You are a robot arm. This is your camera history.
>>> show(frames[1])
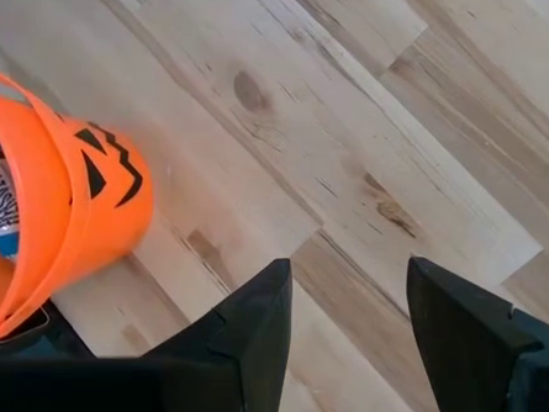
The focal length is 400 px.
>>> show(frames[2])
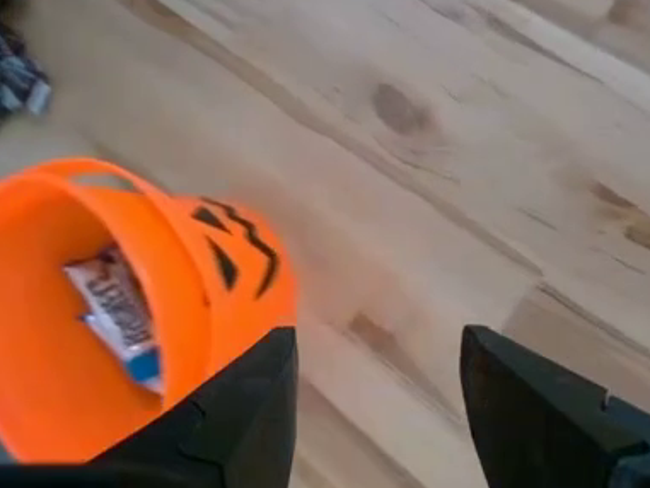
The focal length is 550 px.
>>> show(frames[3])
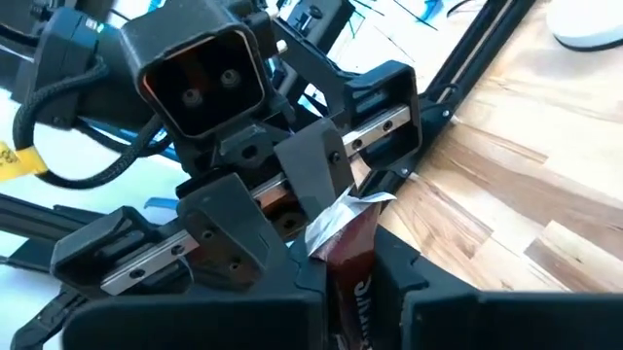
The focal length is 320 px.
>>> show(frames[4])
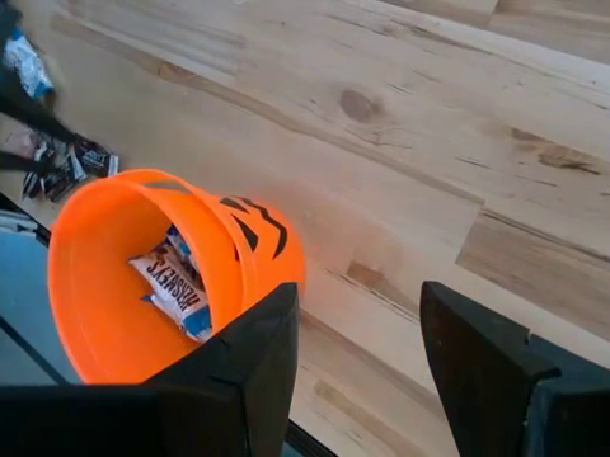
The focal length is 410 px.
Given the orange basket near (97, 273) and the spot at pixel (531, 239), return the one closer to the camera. The spot at pixel (531, 239).
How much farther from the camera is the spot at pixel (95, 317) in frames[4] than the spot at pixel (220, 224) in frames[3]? 6.6 inches.
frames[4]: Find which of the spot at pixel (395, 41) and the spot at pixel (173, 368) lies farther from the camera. The spot at pixel (395, 41).
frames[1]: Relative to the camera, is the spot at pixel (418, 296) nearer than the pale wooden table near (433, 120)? Yep.
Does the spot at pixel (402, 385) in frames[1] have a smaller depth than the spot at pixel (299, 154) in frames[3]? Nope.
